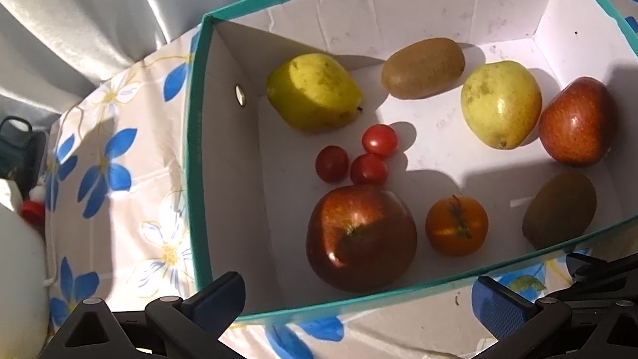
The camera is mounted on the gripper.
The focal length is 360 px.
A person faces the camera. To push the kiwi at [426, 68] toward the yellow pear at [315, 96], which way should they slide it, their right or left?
right
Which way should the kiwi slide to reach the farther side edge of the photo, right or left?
left
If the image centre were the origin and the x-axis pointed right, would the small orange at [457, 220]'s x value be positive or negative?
positive
